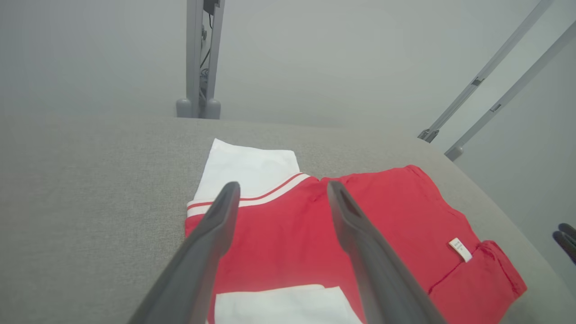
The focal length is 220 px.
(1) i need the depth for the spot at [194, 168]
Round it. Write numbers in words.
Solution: ten inches
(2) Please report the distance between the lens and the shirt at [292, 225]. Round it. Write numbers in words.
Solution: ten inches
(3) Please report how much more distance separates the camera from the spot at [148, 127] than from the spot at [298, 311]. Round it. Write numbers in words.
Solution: four inches
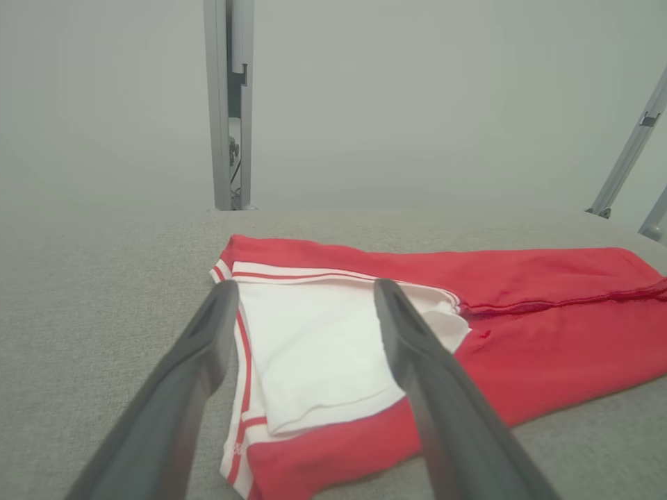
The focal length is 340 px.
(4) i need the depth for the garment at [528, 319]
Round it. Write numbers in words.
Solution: ten inches
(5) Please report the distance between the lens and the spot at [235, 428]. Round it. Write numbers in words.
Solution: six inches
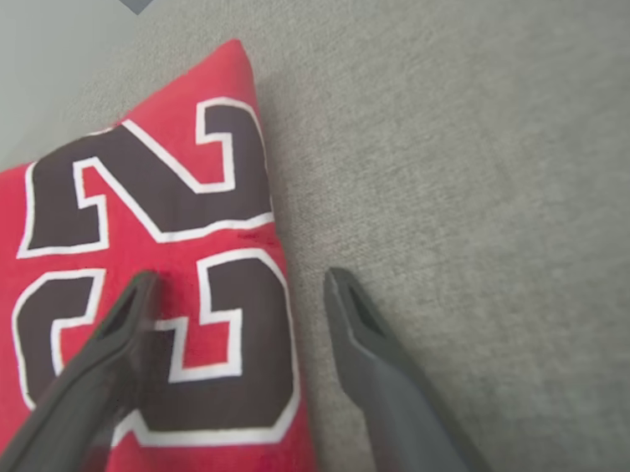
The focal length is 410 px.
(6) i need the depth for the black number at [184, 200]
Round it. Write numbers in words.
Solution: four inches
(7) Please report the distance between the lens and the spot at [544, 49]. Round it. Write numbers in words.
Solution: four inches
